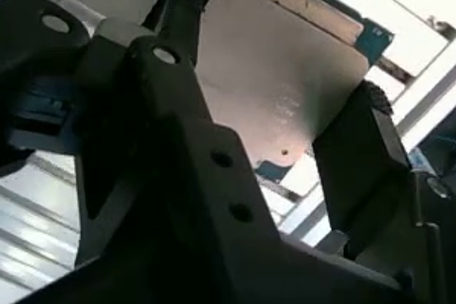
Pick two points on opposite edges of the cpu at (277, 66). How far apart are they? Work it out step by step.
Actual size ≈ 4.4 cm
Edge pixels: (202, 10), (339, 112)
Size in the image = sqrt((339 - 202)^2 + (112 - 10)^2) = 171 px
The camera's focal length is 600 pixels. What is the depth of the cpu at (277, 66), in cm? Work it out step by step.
Depth = focal length * actual size / size in the image = 600 * 4.4 / 171 = 15.4 cm
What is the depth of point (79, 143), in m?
0.110
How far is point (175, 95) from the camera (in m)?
0.102
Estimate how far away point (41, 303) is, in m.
0.066
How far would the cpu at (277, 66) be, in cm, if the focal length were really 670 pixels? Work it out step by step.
Depth = focal length * actual size / size in the image = 670 * 4.4 / 171 = 17.2 cm
